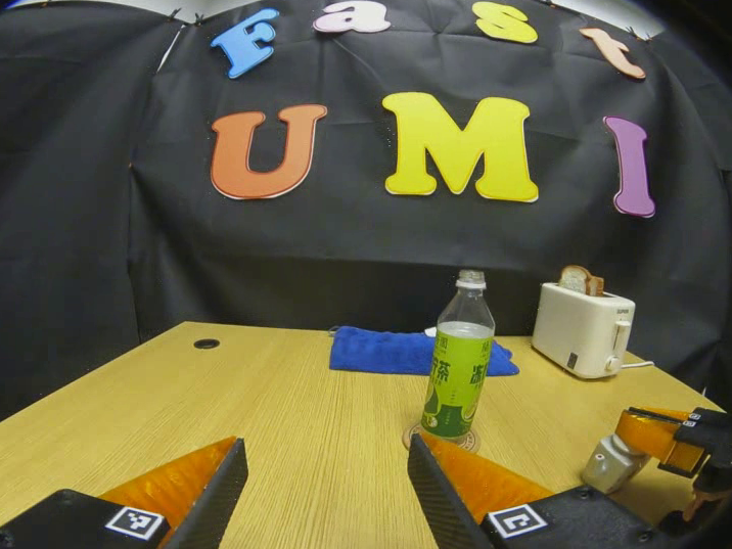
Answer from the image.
Input: How far away does point (184,316) sit from the point where this was shot? Measure in mm.
Output: 702
Input: How far away does point (561,252) sit from the point where this was shot? Measure in mm.
Output: 636
Input: How far away does point (271,356) sit from the point where this was shot? Measure in mm.
Output: 517
Input: How far away does point (509,461) sit from the point where this was shot? Measure in mm.
Output: 256
